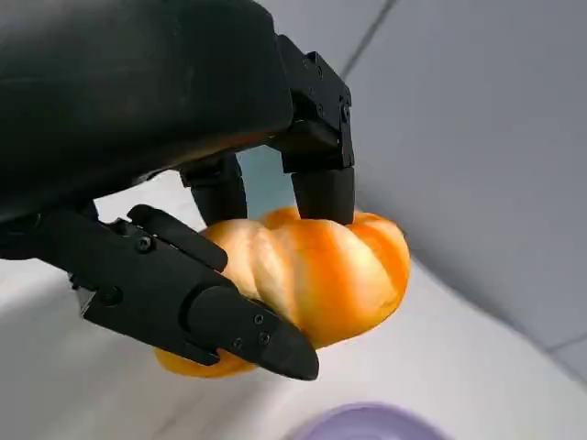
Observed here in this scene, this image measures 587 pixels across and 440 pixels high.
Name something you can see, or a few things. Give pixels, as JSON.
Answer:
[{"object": "bread", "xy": [321, 266]}]

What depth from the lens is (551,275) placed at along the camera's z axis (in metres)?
0.354

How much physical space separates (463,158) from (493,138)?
0.102ft

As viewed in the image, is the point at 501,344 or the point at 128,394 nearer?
the point at 128,394

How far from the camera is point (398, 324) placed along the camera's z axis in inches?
12.68

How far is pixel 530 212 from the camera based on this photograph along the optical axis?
340mm

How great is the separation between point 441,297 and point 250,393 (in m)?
0.243

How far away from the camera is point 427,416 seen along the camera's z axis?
0.890 feet

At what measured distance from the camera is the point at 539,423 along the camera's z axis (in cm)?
32.5

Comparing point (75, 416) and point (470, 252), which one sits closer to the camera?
point (75, 416)

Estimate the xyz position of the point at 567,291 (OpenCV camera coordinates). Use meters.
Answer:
(0.266, 0.069, 0.354)

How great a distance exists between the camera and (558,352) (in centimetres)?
38.9

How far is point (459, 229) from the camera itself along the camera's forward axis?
381 millimetres

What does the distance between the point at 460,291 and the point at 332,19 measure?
32.0 cm

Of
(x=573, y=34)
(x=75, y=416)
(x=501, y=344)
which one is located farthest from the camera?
(x=501, y=344)

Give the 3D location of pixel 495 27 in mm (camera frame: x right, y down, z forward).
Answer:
(162, -160, 293)

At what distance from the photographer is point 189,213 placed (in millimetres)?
293

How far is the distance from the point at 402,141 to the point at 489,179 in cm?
9.1
